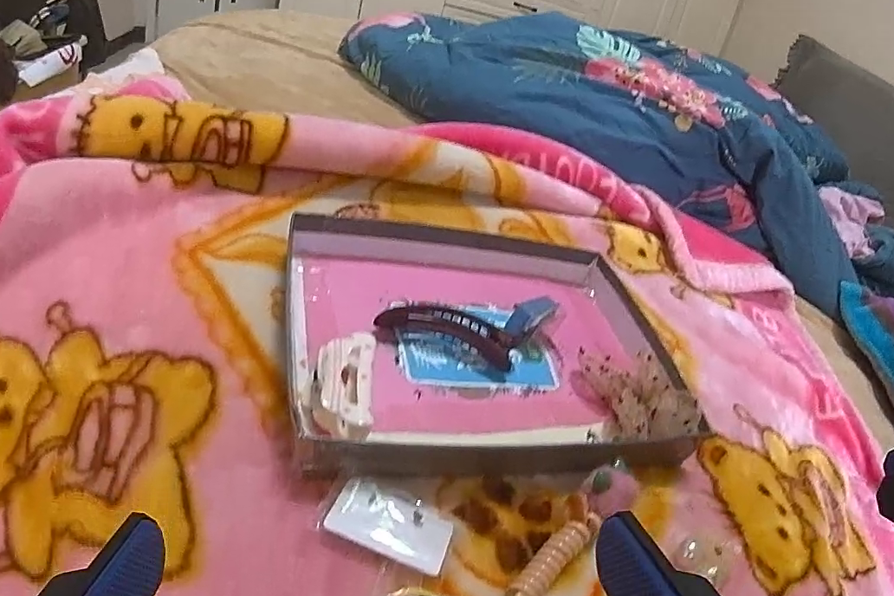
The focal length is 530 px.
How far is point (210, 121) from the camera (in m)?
0.45
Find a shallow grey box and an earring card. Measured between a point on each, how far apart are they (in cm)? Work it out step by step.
Shallow grey box: at (495, 456), depth ≈ 30.3 cm
Earring card: at (389, 522), depth ≈ 27.6 cm
Difference across the image ≈ 7.0 cm
Depth difference = 30.3 - 27.6 = 2.7 cm
Total distance = √(difference across the image² + depth difference²) = √(7.0² + 2.7²) = 7.5 cm
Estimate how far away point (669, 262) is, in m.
0.58
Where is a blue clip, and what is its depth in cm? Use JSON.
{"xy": [530, 319], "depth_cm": 39.6}
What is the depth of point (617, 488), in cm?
29.9
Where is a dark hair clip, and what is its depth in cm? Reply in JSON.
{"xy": [448, 330], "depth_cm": 39.2}
